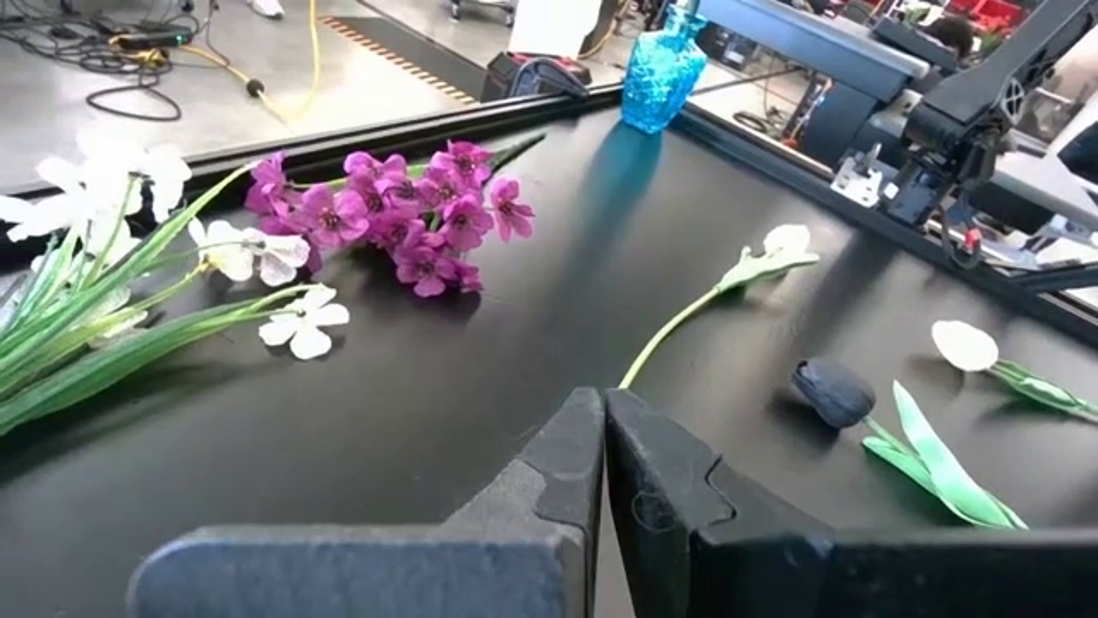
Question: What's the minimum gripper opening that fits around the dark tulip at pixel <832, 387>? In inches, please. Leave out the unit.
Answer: 1.2

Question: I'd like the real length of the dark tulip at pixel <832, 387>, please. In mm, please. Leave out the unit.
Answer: 44

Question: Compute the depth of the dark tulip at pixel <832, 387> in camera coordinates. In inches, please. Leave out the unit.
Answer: 12.3

